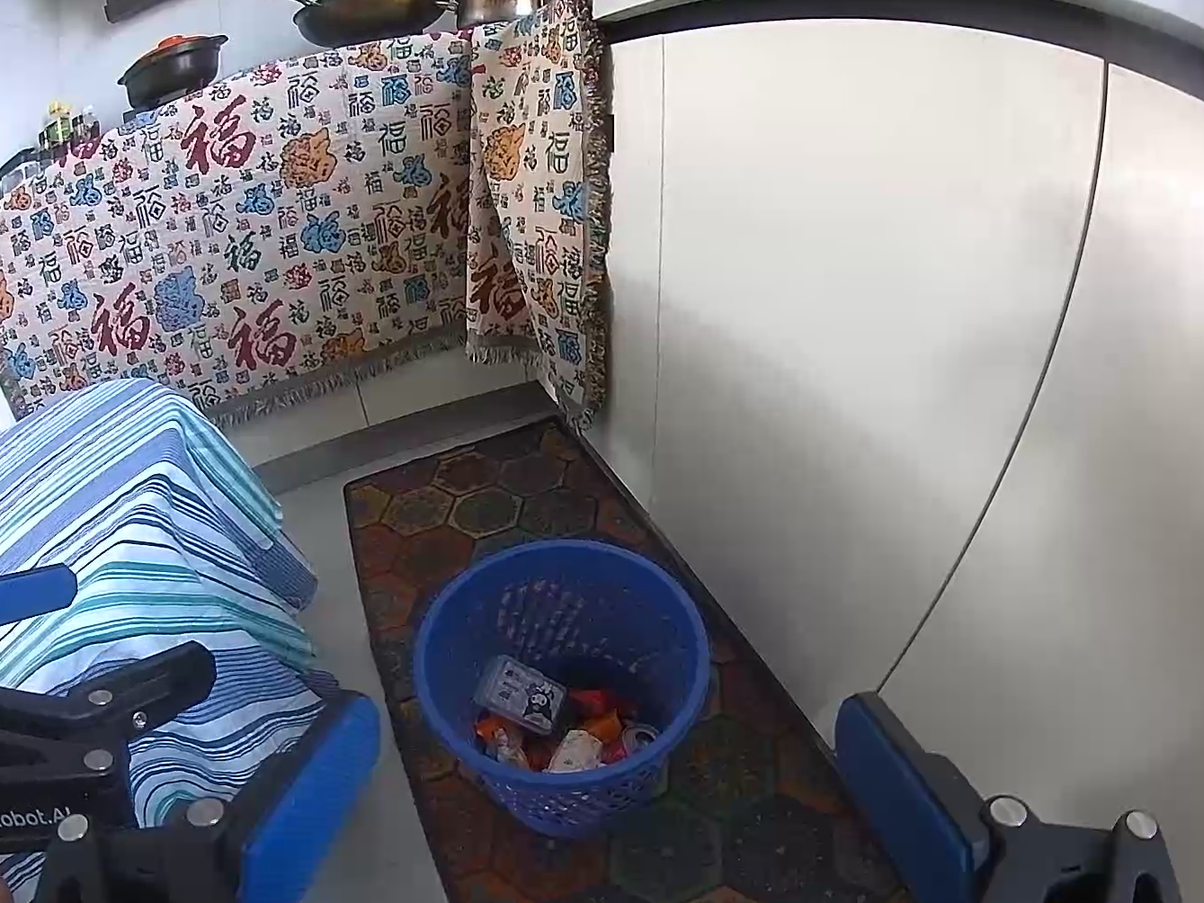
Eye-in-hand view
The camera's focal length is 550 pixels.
From the camera's view, the grey printed packet near <521, 695> is on which side of the patterned throw near <256, 223>: right or left?
A. right
B. left
=> A.
The arm must reach the grey printed packet near <521, 695>, starting from the patterned throw near <256, 223>; which direction across the image is that, right or left?
A. right
B. left
=> A.
